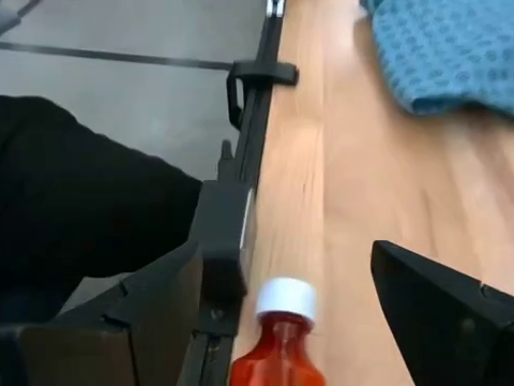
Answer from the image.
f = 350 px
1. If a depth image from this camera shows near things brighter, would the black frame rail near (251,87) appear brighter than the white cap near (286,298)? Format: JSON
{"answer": "no"}
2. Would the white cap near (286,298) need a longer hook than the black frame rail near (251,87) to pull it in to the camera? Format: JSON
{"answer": "no"}
